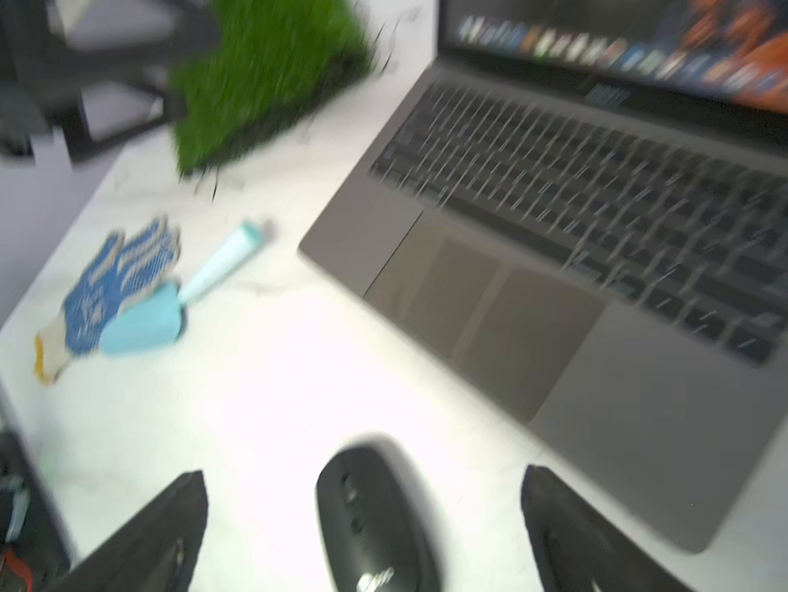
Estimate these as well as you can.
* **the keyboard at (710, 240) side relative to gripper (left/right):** right
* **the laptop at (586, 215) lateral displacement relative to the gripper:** 14.8 cm to the right
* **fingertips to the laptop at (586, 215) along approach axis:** 16.2 cm
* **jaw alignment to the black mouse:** 0.7 cm to the right / 11.9 cm down
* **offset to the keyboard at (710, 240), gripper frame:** 20.0 cm to the right / 2.7 cm up / 12.7 cm forward
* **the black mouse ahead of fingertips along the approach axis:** 5.3 cm
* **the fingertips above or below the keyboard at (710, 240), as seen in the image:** below
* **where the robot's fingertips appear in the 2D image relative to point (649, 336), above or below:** below
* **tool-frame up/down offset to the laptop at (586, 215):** 3.2 cm up
